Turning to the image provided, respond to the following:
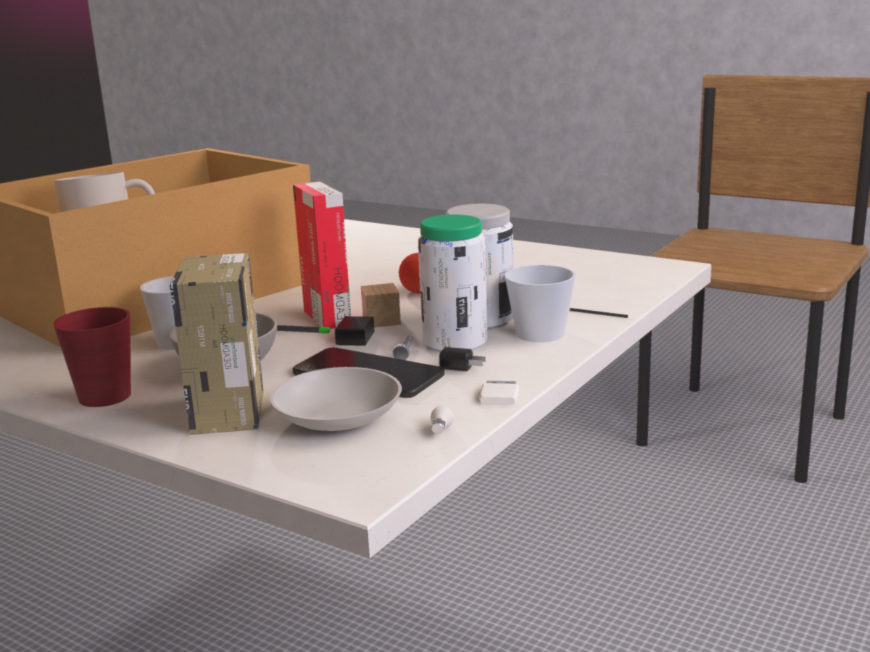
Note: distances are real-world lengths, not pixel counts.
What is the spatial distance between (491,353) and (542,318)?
7.4cm

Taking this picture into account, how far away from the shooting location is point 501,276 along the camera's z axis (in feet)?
3.926

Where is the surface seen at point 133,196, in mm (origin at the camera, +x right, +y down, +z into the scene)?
(-453, -194, 1481)

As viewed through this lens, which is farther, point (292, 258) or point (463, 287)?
point (292, 258)

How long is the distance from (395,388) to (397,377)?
6.9cm

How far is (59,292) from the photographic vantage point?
1176 millimetres

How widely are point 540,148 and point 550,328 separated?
3.486m

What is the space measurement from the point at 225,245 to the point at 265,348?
0.888ft

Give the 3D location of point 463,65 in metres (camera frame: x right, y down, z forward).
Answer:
(0.134, -1.220, 4.620)

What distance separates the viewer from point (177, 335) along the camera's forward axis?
933mm

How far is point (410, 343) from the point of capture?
1.159 metres

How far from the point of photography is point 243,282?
37.08 inches

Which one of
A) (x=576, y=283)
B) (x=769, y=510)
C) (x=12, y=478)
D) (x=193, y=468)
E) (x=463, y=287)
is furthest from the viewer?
(x=12, y=478)

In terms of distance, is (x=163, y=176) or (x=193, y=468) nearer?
(x=193, y=468)

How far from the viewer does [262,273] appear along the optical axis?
1372mm

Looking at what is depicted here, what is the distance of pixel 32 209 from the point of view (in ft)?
3.873

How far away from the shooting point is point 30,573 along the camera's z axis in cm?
200.6
